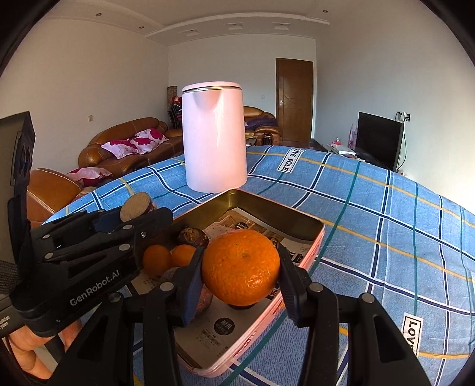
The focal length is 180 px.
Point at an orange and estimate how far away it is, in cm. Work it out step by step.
Location: (241, 262)
Edge pixels: (201, 267), (279, 267)
Size in the image = 279 - 201 = 78 px
Actual size ≈ 4.2 cm
Distance = focal length * actual size / size in the image = 180 * 4.2 / 78 = 9.7 cm
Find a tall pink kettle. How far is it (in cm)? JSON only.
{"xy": [213, 109], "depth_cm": 28.3}
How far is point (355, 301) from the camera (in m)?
0.063
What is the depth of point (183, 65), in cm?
324.9
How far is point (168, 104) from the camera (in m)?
3.639
